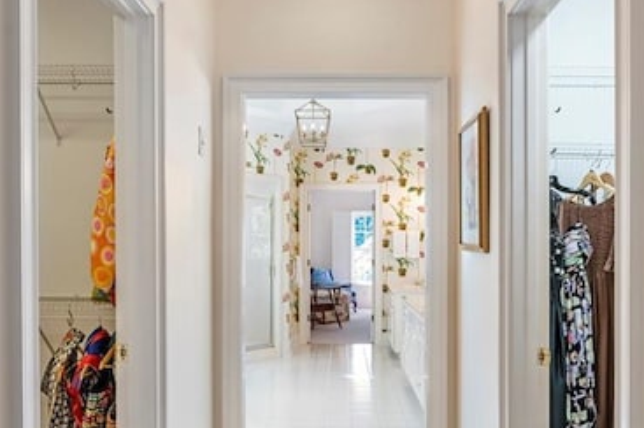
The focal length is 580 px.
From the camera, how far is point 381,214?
736 cm

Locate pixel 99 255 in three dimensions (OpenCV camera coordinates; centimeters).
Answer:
(-84, 16, 220)

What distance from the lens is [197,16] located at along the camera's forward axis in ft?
8.56

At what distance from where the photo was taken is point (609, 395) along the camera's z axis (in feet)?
7.87

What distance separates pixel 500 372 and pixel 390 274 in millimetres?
5549

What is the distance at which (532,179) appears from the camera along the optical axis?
1897 mm

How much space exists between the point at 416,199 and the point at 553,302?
198 inches

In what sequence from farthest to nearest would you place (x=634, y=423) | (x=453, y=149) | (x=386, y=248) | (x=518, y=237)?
(x=386, y=248) > (x=453, y=149) > (x=518, y=237) > (x=634, y=423)

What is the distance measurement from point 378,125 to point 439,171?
167 inches

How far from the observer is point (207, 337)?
275 cm

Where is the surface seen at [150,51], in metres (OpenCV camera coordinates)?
(-0.57, -0.53, 1.98)

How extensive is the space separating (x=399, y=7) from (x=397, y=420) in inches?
115

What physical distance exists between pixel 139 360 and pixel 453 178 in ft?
5.46

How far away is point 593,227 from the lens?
252cm

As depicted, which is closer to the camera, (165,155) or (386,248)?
(165,155)

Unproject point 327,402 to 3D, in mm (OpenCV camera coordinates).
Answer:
(48, 1602, 4805)

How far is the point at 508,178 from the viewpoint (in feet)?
6.30

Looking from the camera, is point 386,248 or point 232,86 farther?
point 386,248

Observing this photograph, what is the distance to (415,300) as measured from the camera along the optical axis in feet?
17.6

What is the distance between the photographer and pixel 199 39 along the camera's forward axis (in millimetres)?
2629

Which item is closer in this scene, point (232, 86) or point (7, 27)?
point (7, 27)

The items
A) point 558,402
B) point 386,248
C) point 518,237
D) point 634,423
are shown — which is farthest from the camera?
point 386,248

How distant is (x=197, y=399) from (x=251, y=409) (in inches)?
87.5
